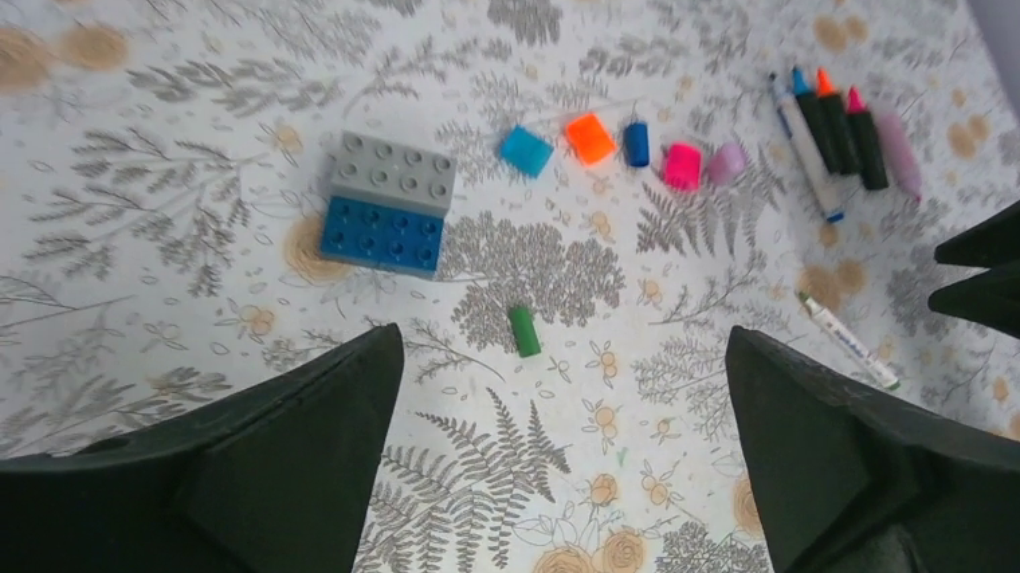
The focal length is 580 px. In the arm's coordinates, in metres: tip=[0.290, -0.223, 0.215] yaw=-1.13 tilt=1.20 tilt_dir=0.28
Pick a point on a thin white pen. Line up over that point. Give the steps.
Thin white pen: at (823, 317)
Where the gripper would land: (432, 400)
Gap right in the picture ≈ 0.293 m
Gap up in the picture ≈ 0.071 m
Picture right, in the arm's axes = (cos(yaw), sin(yaw)) = (cos(-1.13), sin(-1.13)) = (0.427, -0.904)
Picture up, in the arm's axes = (-sin(yaw), cos(yaw)) = (0.904, 0.427)
Move = gap right * picture right + gap up * picture up = 0.293 * (0.427, -0.904) + 0.071 * (0.904, 0.427) = (0.189, -0.235) m
Target = tip + move = (0.290, -0.223) + (0.189, -0.235) = (0.479, -0.458) m
Length of the move = sqrt(0.189^2 + (-0.235)^2) = 0.302 m
Already lined up (within 0.02 m)? 0.302 >= 0.02, so no
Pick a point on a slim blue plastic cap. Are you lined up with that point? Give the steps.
Slim blue plastic cap: at (638, 156)
Where the gripper would land: (432, 400)
Gap right in the picture ≈ 0.131 m
Gap up in the picture ≈ 0.174 m
Picture right, in the arm's axes = (cos(yaw), sin(yaw)) = (cos(-1.13), sin(-1.13)) = (0.427, -0.904)
Picture up, in the arm's axes = (-sin(yaw), cos(yaw)) = (0.904, 0.427)
Move = gap right * picture right + gap up * picture up = 0.131 * (0.427, -0.904) + 0.174 * (0.904, 0.427) = (0.213, -0.044) m
Target = tip + move = (0.290, -0.223) + (0.213, -0.044) = (0.503, -0.267) m
Length of the move = sqrt(0.213^2 + (-0.044)^2) = 0.217 m
Lined up (within 0.02 m)? 0.217 >= 0.02, so no
